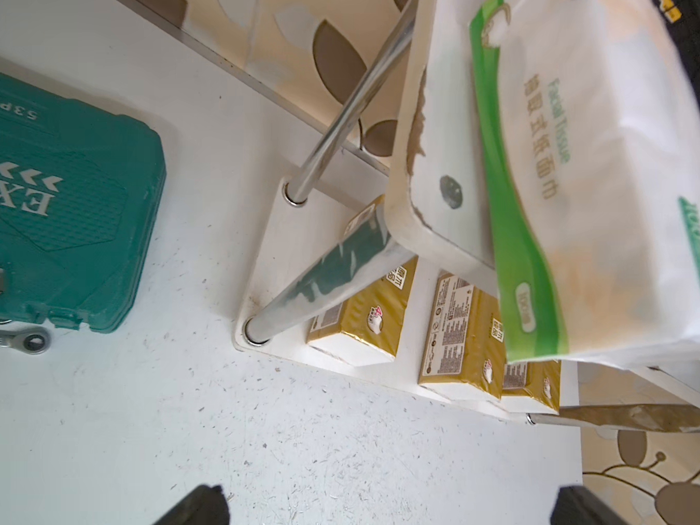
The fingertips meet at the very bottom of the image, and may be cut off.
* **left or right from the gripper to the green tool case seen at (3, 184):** Left.
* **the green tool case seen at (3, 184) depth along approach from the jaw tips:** 9 inches.
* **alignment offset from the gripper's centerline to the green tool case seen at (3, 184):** Left: 12 inches, up: 2 inches.
